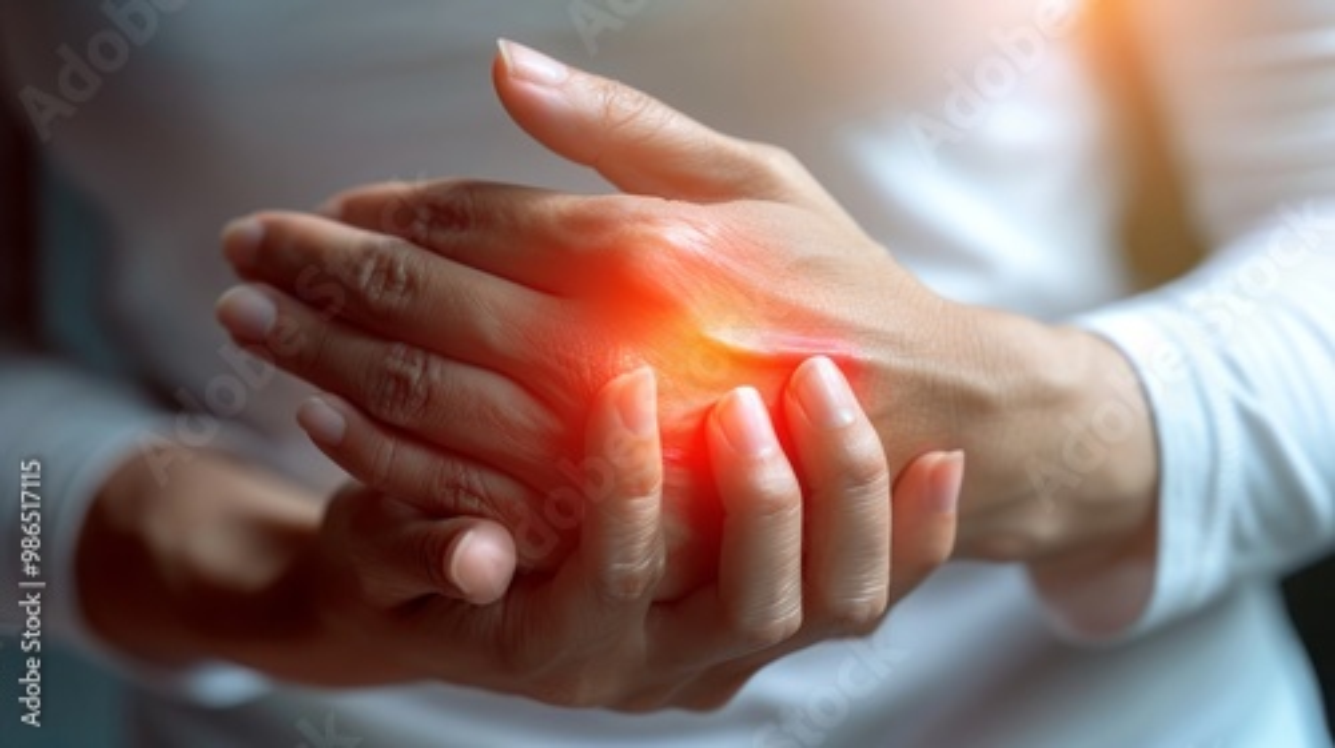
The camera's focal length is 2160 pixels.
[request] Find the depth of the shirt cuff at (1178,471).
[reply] 50.7 centimetres
